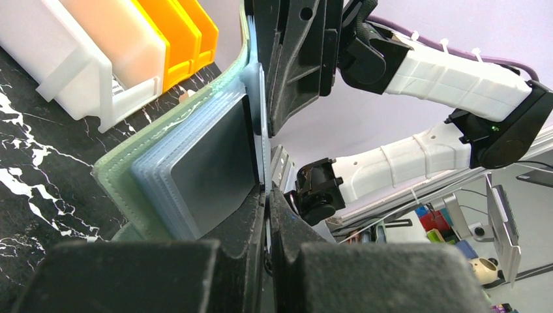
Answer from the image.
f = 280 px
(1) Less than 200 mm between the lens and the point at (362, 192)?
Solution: No
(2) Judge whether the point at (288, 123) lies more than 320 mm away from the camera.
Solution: Yes
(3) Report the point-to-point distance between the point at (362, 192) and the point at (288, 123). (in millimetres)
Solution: Around 347 mm
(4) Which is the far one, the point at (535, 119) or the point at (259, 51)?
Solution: The point at (535, 119)
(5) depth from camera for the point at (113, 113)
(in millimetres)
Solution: Around 269 mm
